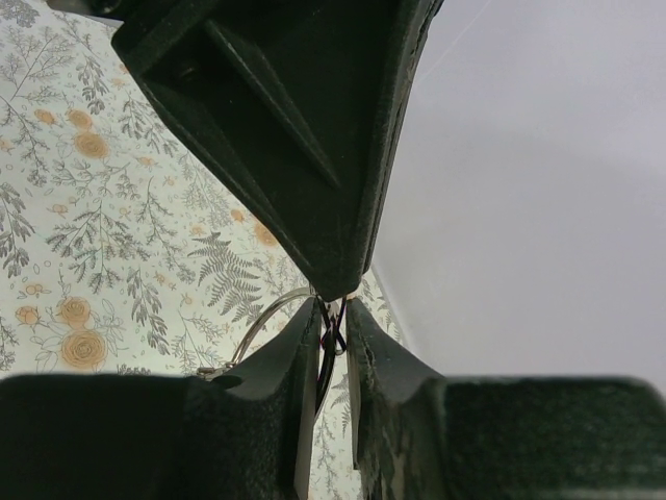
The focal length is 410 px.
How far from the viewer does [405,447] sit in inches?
1.95

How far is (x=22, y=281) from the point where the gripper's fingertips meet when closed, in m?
0.382

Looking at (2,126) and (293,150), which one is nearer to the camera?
(293,150)

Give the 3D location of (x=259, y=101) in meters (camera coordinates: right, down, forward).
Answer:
(-0.019, -0.038, 0.101)

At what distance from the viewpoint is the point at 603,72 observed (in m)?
0.572

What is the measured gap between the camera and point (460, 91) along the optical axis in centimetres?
71.0

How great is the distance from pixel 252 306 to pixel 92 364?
0.210 meters

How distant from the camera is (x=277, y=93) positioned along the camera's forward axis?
0.318 ft

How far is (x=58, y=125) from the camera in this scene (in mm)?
487

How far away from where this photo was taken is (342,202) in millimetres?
109

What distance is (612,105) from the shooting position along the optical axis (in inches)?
22.31

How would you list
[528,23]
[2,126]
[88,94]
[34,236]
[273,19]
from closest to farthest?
[273,19] < [34,236] < [2,126] < [88,94] < [528,23]

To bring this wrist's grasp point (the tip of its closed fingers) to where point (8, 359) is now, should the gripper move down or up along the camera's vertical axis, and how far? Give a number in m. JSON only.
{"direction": "down", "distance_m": 0.073}

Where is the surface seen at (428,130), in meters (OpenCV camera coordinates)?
(0.170, -0.229, 0.754)

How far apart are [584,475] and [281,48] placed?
97mm

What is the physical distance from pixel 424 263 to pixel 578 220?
26.6cm

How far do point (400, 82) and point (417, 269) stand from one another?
0.700m

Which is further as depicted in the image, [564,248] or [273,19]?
[564,248]

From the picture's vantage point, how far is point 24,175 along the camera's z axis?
43.2cm

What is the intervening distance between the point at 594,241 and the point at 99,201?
2.184ft

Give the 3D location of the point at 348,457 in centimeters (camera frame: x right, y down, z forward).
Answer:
(1.5, 27.5, 55.0)

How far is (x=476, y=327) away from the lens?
0.707m

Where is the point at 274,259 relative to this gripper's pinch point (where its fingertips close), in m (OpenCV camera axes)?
(-0.096, -0.010, 0.481)

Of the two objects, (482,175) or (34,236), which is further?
(482,175)

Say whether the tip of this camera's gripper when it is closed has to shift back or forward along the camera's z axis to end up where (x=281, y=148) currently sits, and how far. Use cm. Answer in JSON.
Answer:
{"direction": "back", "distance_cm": 4.4}

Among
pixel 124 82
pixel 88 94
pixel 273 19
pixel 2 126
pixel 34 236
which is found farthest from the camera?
pixel 124 82

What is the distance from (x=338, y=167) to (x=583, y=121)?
24.74 inches
